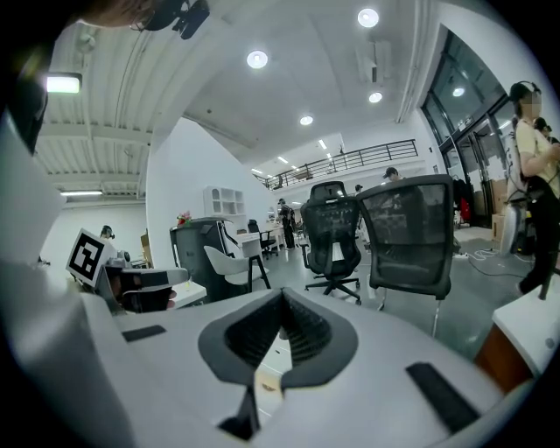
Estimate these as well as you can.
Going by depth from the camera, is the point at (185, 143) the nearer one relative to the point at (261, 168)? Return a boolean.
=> True
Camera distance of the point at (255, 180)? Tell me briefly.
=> Around 4.25 m.
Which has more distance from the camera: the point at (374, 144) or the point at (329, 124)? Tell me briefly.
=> Farther: the point at (329, 124)
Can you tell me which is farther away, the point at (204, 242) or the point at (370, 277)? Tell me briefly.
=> That would be the point at (204, 242).
